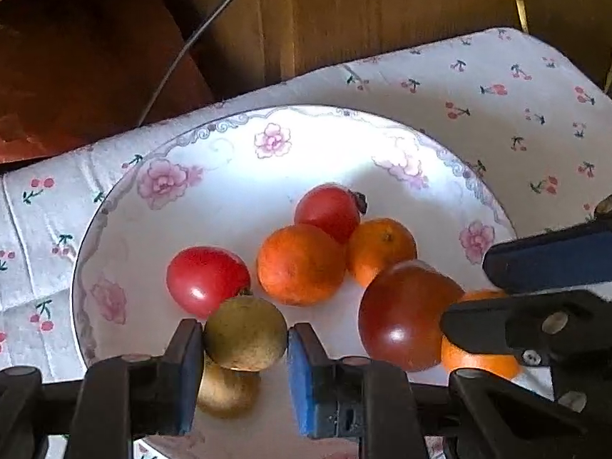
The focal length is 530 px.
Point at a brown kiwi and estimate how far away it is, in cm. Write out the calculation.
Location: (243, 334)
Endpoints: (245, 295), (245, 371)
Apparent span = 371 − 295 = 76 px
Actual span ≈ 2.3 cm
Distance from the camera = focal length × actual span ÷ apparent span = 530 × 2.3 ÷ 76 = 16.0 cm
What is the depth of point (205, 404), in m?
0.180
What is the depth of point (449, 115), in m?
0.291
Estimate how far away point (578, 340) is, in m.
0.093
